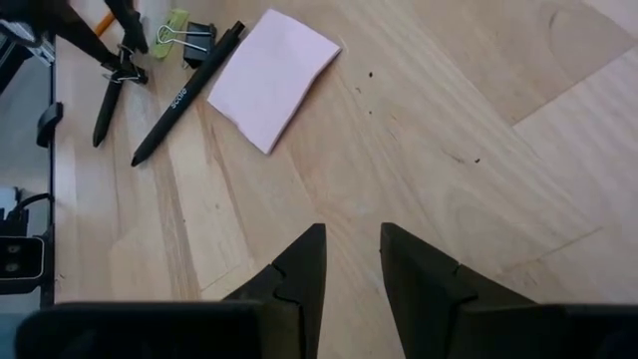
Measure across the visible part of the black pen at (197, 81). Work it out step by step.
Physical size ≈ 14.4 cm
Opposite edges: (132, 166), (242, 24)
Size in the image = √((242 − 132)² + (166 − 24)²) = 180 px
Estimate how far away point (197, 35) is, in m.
0.25
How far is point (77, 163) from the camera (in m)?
0.34
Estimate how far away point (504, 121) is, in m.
0.13
